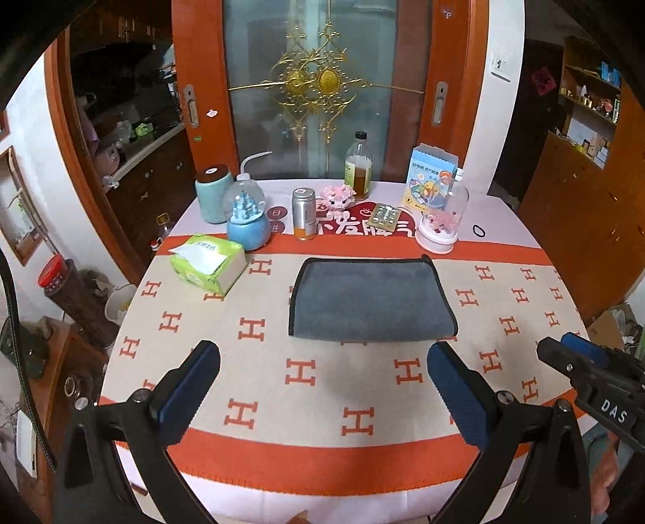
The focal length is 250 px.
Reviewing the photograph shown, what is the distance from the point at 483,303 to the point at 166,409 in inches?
21.95

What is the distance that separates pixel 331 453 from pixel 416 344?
0.753ft

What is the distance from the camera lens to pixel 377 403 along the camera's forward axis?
0.330 meters

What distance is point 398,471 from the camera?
0.254 metres

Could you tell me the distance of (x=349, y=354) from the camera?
387mm

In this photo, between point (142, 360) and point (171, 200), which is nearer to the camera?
point (142, 360)

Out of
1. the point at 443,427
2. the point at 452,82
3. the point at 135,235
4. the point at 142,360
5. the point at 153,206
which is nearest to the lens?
the point at 443,427

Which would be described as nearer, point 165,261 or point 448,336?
point 448,336

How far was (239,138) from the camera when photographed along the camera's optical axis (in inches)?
27.68

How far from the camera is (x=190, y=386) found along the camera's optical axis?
8.1cm

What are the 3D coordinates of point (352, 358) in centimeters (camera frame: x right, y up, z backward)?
(5.0, -13.8, -38.3)

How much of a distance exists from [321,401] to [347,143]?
2.436 feet

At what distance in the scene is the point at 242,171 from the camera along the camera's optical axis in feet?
1.746

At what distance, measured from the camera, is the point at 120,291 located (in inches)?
46.09

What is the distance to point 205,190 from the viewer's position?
54.0 centimetres

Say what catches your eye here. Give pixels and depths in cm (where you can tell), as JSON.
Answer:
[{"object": "pink dome ornament", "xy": [442, 220], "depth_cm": 50.6}, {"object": "bottle", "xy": [358, 167], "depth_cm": 61.4}, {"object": "blue box", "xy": [431, 177]}, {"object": "tissue pack", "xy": [210, 262], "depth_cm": 43.4}, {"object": "black hair tie", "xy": [479, 231]}, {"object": "H-patterned tablecloth", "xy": [258, 375], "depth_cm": 36.0}]

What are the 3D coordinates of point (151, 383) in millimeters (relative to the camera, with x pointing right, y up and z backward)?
(-296, -195, -328)

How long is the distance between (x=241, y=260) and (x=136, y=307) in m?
0.272
